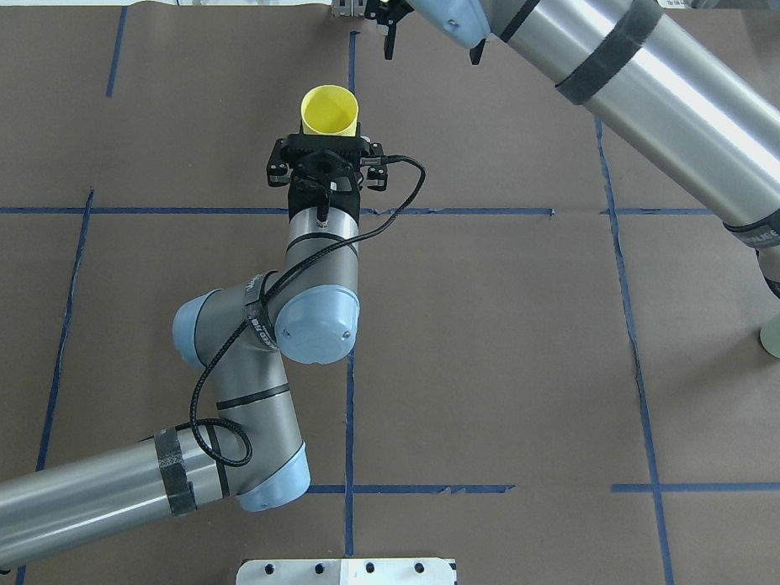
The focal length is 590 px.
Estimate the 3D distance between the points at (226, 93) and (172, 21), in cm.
18.3
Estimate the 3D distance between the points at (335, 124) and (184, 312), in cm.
27.9
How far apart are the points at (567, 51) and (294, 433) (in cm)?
41.7
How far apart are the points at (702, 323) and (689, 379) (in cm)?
8.5
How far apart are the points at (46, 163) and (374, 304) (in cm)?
56.5
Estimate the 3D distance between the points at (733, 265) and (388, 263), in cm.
50.9
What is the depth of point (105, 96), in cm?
97.0
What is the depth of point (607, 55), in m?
0.378
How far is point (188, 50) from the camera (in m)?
1.001
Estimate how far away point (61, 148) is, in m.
0.932
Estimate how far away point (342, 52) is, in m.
1.004
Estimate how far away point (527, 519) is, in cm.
74.2
